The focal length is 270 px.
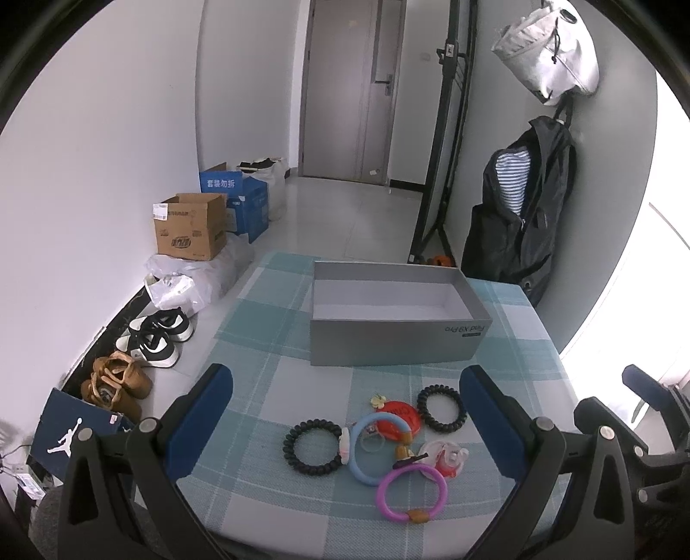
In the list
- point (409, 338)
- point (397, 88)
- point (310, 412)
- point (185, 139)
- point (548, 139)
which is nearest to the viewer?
point (310, 412)

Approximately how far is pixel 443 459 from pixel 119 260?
1066 mm

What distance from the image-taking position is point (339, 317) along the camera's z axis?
31.1cm

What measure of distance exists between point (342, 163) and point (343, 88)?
0.750 meters

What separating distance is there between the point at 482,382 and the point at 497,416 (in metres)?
0.018

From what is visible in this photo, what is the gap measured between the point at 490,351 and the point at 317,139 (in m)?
2.458

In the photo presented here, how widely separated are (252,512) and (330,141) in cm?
257.4

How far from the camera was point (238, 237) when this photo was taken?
1.132 m

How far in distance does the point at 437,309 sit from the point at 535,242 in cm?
29.4

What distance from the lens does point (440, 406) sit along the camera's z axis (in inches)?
8.89

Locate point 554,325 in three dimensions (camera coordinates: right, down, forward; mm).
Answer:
(432, 64, 418)

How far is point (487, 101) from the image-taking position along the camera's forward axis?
2.612 ft

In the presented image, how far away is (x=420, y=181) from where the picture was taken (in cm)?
225.3

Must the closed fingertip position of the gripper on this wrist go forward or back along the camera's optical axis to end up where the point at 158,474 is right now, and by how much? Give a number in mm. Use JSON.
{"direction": "back", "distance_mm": 90}

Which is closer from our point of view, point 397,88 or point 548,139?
point 548,139

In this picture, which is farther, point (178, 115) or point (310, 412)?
point (178, 115)

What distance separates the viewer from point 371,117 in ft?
6.493

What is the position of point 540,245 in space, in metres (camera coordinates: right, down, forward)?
(0.384, -0.095, 0.412)

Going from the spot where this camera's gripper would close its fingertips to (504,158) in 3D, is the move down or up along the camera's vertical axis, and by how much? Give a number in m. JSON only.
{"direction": "up", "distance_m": 0.278}

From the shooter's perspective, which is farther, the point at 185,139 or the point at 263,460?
the point at 185,139

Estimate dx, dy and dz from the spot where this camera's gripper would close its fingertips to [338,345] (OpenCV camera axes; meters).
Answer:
(-0.006, 0.012, 0.108)

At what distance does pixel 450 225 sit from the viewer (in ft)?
4.577

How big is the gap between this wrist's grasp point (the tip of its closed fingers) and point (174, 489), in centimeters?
10.0

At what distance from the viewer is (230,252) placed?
39.24 inches

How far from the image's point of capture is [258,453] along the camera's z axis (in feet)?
0.577

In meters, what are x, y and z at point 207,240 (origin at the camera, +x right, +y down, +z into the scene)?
(-0.491, -0.191, 0.847)

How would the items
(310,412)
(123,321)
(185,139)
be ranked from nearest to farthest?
(310,412) → (123,321) → (185,139)
